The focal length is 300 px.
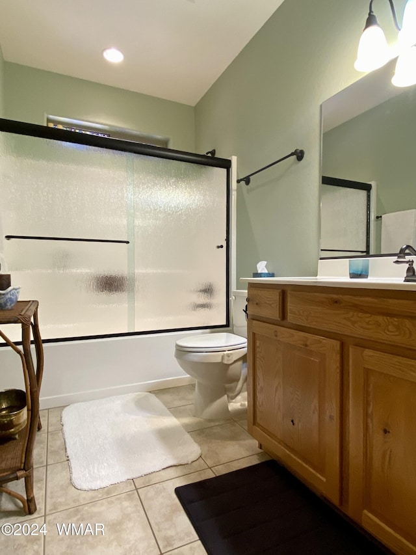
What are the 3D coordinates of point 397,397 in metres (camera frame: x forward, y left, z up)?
(0.80, -0.50, -0.32)

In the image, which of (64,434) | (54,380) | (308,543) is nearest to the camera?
(308,543)

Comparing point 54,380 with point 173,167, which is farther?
point 173,167

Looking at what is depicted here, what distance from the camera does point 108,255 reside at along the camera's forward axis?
2.17 metres

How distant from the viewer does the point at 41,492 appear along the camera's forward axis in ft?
3.91

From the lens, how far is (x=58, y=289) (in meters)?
2.03

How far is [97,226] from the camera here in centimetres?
214

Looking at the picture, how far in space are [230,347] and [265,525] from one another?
2.53 ft

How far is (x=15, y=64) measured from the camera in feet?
8.19

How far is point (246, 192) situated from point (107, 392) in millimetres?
1773

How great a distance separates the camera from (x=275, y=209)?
6.73ft

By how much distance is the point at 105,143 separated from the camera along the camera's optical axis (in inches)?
82.2

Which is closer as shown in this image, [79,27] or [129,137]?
[79,27]

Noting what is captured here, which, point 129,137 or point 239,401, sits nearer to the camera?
point 239,401

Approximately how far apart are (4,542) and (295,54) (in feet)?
8.67

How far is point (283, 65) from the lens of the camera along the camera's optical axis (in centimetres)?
195

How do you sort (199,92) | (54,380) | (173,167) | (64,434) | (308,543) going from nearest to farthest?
(308,543), (64,434), (54,380), (173,167), (199,92)

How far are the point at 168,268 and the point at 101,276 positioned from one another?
1.64ft

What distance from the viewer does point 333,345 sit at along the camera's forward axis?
98cm

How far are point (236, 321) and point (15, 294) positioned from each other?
1.36 meters

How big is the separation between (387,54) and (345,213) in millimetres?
691

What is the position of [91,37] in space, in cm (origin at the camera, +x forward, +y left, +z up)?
(224, 86, 176)

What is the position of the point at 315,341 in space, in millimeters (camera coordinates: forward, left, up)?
(1049, -371, -222)
